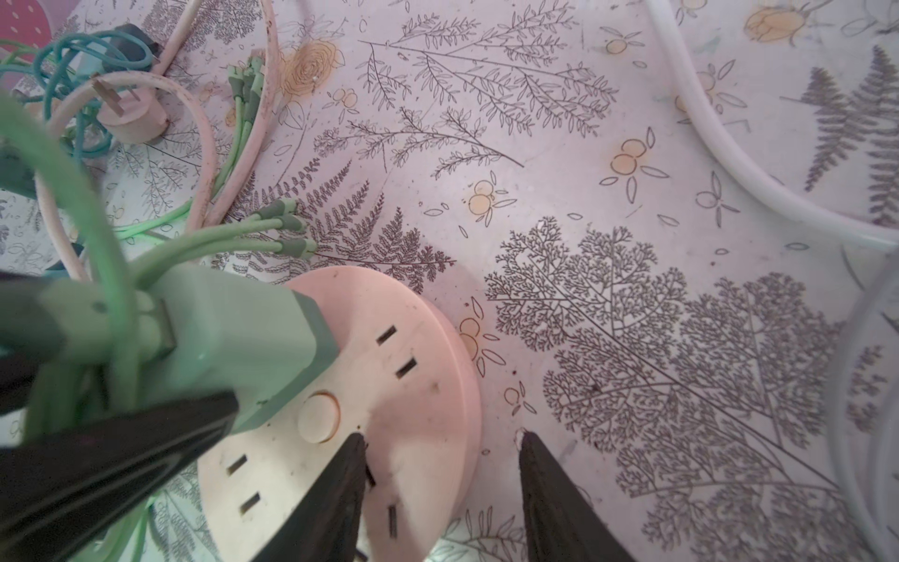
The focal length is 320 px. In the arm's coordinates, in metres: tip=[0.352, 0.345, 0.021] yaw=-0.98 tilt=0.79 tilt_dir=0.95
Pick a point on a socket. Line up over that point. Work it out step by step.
Socket: at (417, 385)
Going straight down, the gripper lands at: (440, 452)
Error right in the picture ≈ -0.005 m
Error up in the picture ≈ 0.018 m
Picture right, in the arm's axes = (cos(yaw), sin(yaw)) = (cos(-0.98), sin(-0.98)) = (0.557, -0.830)
Picture up, in the arm's axes = (-sin(yaw), cos(yaw)) = (0.830, 0.557)
Move = error right × picture right + error up × picture up = -0.005 × (0.557, -0.830) + 0.018 × (0.830, 0.557) = (0.012, 0.014) m
Goal = tip + move = (0.352, 0.345) + (0.012, 0.014) = (0.364, 0.359) m
Length of the move = √(0.012² + 0.014²) = 0.018 m
Lined up already (within 0.02 m)? 0.018 < 0.02, so yes
